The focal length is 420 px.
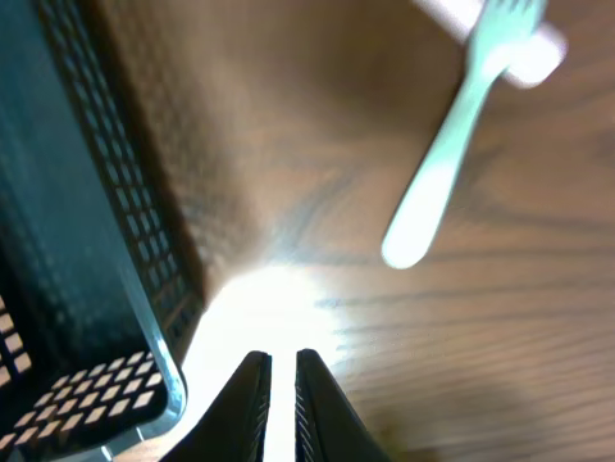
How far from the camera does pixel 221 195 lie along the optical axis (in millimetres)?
225

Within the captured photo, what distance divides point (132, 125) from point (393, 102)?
0.137 metres

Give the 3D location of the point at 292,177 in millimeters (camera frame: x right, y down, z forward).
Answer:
(-8, -28, 222)

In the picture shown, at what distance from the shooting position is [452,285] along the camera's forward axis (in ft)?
0.750

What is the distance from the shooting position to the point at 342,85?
0.700 ft

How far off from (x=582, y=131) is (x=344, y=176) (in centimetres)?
11.9

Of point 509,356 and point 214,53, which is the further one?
point 509,356

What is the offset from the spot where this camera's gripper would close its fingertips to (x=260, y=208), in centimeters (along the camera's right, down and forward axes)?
(-1.9, -4.7, 13.1)

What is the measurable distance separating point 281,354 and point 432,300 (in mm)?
90

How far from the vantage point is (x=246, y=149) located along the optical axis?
220mm

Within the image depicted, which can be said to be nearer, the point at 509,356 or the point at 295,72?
the point at 295,72

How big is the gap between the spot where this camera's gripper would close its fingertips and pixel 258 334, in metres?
0.147

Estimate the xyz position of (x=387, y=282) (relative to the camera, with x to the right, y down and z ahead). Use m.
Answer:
(0.043, 0.028, 0.230)

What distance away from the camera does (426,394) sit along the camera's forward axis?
240 mm

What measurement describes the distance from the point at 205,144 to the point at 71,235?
9.2 cm

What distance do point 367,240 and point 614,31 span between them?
153 mm

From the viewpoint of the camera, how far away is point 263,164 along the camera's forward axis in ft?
0.725

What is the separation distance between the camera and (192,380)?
245 millimetres

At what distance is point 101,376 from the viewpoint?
213mm

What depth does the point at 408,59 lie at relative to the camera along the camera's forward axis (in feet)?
0.690

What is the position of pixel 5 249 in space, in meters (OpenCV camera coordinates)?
(-0.172, 0.011, 0.225)

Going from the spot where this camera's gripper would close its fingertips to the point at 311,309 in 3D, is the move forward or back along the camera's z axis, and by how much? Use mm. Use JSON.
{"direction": "forward", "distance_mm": 139}

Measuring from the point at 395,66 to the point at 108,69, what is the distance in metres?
0.146

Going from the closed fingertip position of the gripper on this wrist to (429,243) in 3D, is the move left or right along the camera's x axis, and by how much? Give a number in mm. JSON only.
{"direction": "right", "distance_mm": 71}
